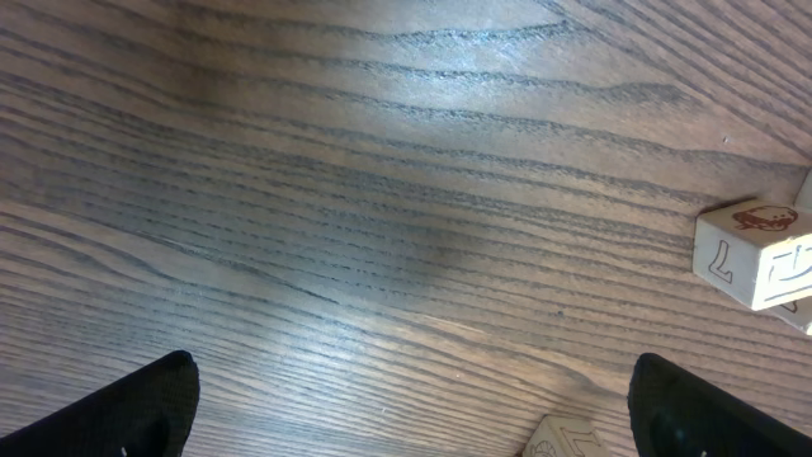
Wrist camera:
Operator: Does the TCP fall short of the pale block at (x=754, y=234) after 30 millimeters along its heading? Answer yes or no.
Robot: Yes
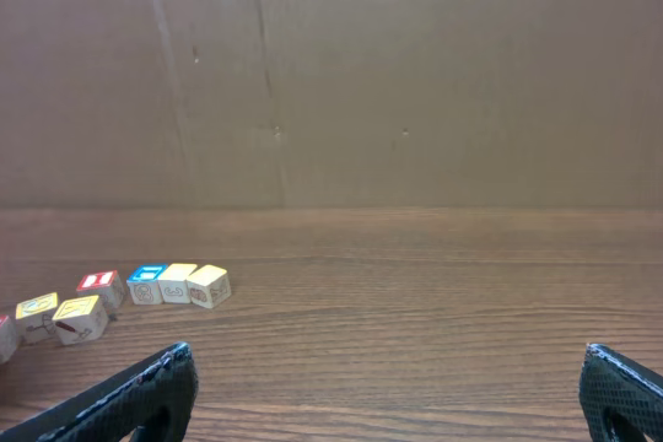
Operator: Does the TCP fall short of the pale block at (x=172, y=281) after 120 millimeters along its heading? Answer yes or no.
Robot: Yes
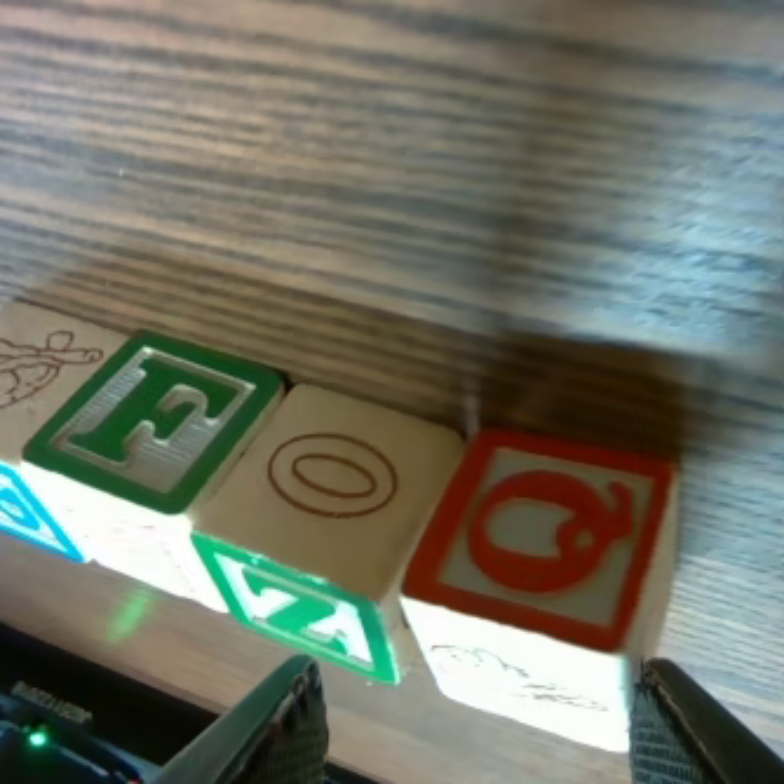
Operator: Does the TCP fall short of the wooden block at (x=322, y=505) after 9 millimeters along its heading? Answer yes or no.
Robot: Yes
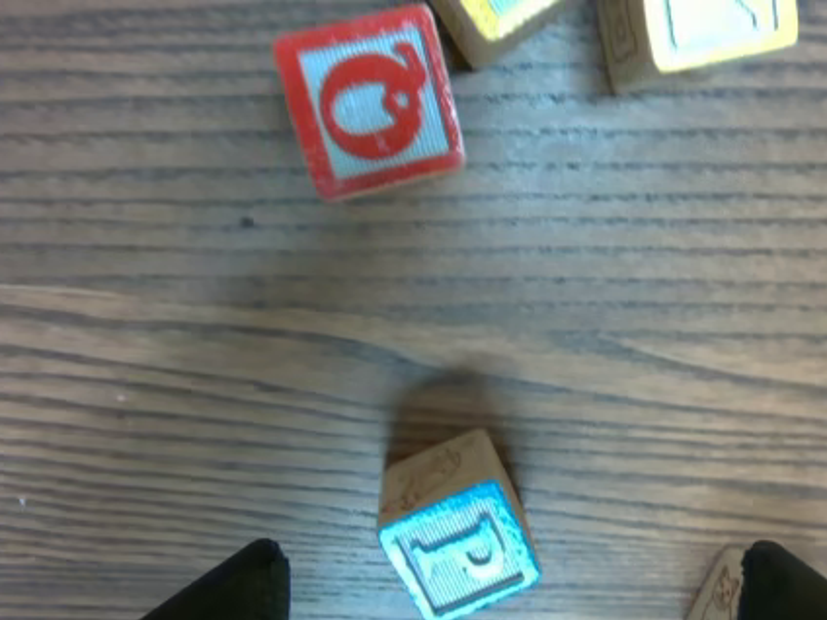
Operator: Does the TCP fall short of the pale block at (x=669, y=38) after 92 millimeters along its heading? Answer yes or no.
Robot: No
